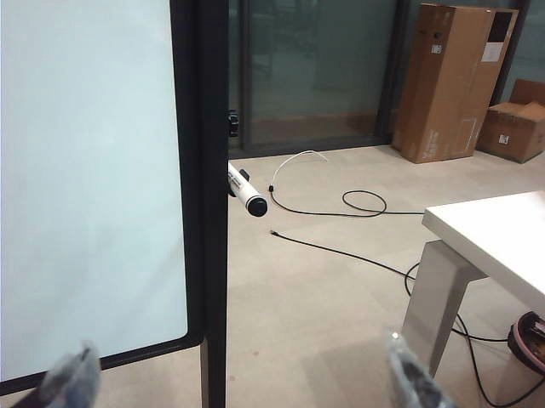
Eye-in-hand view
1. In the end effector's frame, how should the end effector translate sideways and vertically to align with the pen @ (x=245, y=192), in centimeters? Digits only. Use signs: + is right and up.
[-1.9, -6.6]
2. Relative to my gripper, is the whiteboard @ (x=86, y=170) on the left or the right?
left
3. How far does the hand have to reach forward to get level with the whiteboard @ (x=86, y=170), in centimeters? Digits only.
18.7
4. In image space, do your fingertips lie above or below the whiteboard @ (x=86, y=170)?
Below
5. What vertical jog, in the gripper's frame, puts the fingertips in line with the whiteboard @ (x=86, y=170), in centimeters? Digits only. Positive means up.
-4.5
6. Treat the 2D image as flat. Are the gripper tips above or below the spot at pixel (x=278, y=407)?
Above
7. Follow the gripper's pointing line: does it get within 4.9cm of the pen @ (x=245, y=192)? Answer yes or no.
No
